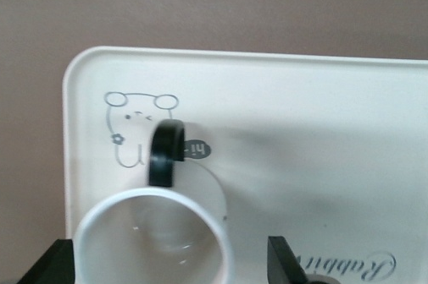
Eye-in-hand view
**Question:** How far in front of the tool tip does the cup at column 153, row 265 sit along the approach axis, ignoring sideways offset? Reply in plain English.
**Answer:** Roughly 4 in ahead of the tips.

